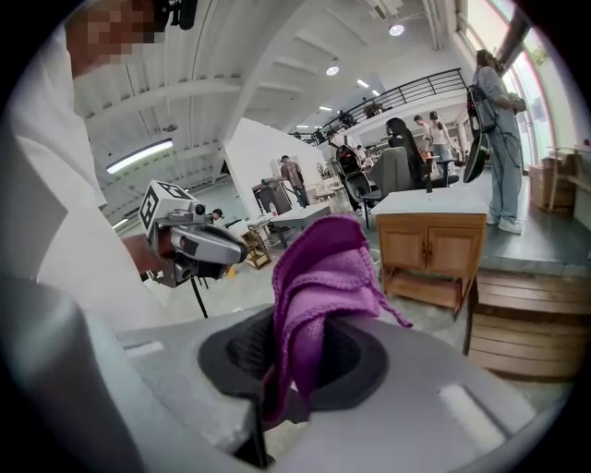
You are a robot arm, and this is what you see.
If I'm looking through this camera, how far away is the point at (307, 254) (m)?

~0.106 m

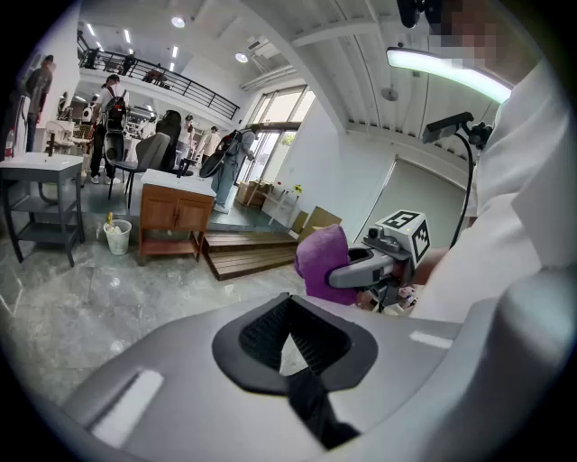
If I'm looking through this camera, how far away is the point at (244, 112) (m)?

~4.986 m

